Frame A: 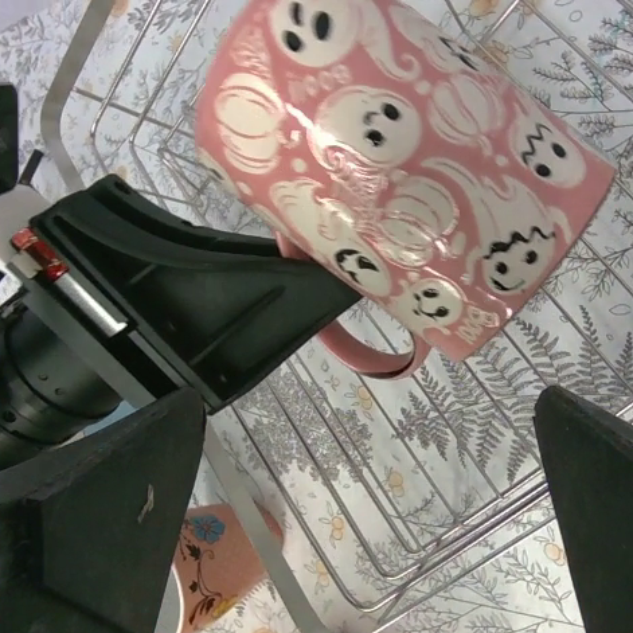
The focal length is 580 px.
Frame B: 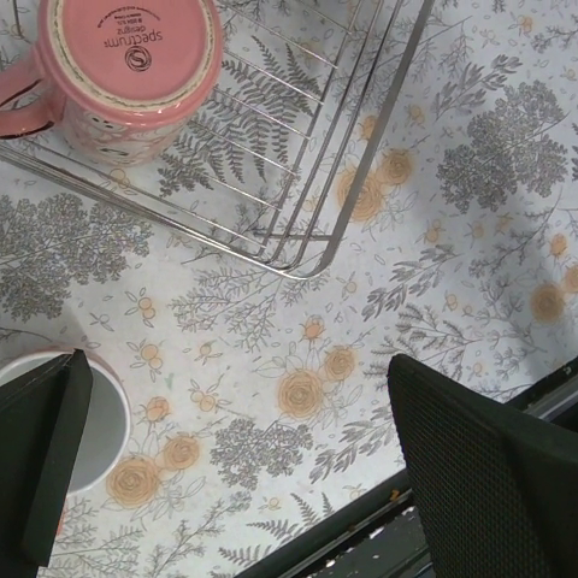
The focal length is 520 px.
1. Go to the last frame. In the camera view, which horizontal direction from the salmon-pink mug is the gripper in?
right
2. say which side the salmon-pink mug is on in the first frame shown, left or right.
right
